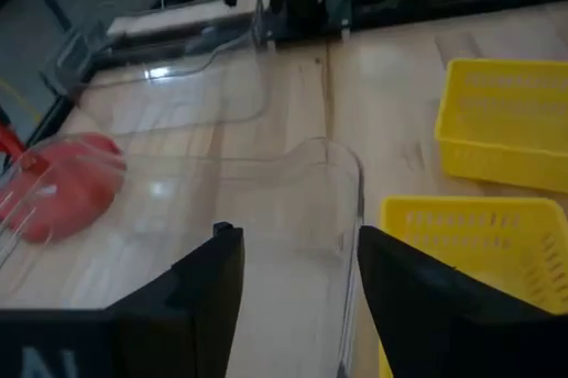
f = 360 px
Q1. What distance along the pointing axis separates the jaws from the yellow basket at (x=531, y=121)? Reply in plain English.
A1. Along where the gripper points, the separation between its tips and the yellow basket at (x=531, y=121) is 249 mm.

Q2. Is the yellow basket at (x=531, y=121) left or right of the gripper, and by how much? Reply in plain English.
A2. The horizontal offset in the image from the tool tip to the yellow basket at (x=531, y=121) is 239 mm to the right.

